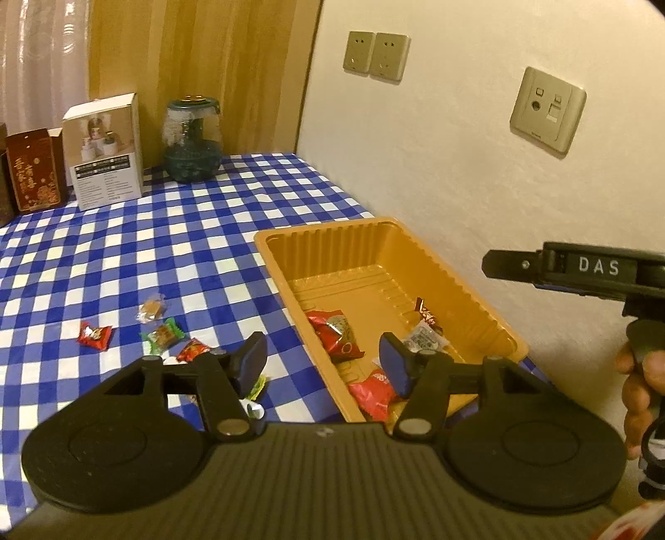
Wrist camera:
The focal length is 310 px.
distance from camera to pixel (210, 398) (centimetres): 7.1
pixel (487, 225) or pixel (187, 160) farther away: pixel (187, 160)
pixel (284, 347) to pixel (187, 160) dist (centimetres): 42.4
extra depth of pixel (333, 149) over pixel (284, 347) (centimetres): 33.3
